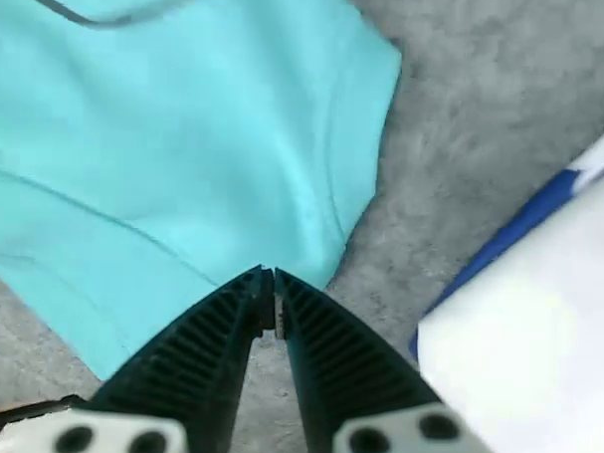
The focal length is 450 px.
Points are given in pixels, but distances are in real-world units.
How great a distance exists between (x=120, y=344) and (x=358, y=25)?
7.55 inches

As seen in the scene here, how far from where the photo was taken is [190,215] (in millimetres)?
196

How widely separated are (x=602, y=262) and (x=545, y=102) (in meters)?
0.060

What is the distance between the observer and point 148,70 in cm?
16.6

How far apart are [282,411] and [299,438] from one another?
25mm

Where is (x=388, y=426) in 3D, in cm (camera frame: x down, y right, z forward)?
(3.4, 1.5, 7.7)

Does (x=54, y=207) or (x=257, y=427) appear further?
(x=257, y=427)

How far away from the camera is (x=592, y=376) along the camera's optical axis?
6.80 inches

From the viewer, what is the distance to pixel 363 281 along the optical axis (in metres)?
0.208

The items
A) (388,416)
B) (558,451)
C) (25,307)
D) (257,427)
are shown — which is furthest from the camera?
(257,427)

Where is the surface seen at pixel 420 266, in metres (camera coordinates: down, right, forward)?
(0.018, 0.053, 0.202)

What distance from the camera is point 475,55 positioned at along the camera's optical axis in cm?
15.8

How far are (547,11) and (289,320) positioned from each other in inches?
5.19

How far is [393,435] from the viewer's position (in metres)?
0.075

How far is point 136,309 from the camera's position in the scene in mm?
225

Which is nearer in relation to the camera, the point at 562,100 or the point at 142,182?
the point at 562,100

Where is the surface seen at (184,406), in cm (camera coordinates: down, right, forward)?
(3.3, -2.1, 8.3)

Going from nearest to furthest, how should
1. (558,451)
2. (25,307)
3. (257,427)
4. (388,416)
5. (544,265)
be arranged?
(388,416), (544,265), (558,451), (25,307), (257,427)

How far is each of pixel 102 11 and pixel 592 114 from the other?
179mm

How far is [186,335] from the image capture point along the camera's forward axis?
0.103 metres

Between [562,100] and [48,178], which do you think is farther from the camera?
[48,178]

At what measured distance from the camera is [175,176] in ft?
0.612

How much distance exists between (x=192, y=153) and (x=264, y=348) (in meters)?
0.108
